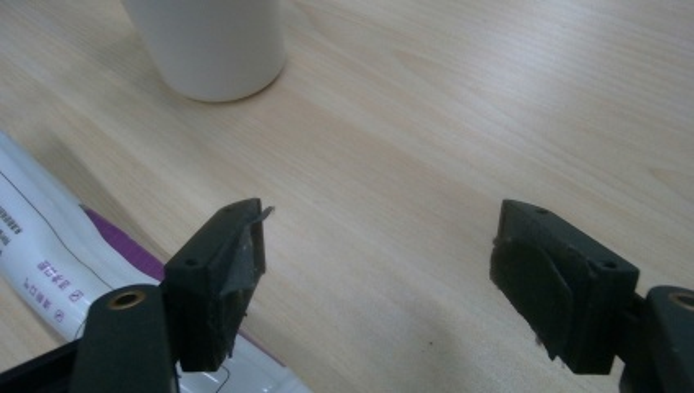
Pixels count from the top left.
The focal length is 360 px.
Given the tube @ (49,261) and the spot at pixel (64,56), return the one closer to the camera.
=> The tube @ (49,261).
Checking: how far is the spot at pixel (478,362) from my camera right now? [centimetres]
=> 12.6 centimetres.
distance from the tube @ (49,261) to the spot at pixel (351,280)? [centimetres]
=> 10.0 centimetres.
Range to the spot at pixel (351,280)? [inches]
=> 5.6 inches.
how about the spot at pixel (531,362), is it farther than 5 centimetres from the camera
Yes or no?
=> Yes.
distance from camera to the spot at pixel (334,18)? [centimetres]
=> 23.7 centimetres.
